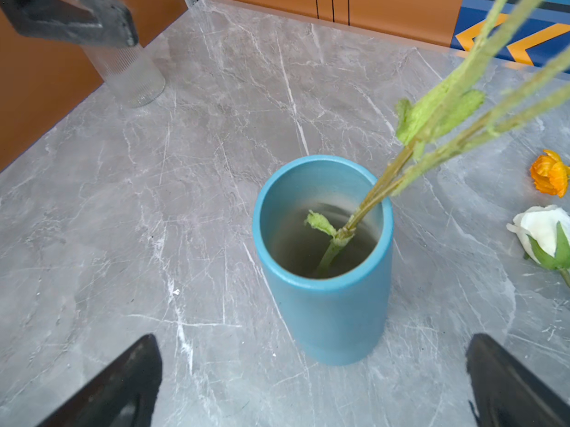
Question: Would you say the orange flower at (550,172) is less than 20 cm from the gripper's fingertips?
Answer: no

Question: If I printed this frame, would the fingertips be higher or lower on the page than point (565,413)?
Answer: higher

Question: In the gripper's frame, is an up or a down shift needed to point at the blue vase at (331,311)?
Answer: down

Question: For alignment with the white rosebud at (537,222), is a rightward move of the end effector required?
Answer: yes

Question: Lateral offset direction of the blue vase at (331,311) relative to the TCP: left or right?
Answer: right

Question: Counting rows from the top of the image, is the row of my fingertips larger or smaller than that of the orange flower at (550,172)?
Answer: larger

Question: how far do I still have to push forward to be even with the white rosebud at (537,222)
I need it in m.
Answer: around 0.200 m

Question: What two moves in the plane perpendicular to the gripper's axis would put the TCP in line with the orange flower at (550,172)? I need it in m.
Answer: right by 0.278 m, then down by 0.074 m

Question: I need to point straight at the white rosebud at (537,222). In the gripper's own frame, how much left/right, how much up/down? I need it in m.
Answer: right by 0.235 m, then down by 0.100 m

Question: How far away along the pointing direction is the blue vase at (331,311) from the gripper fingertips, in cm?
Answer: around 4.9 cm

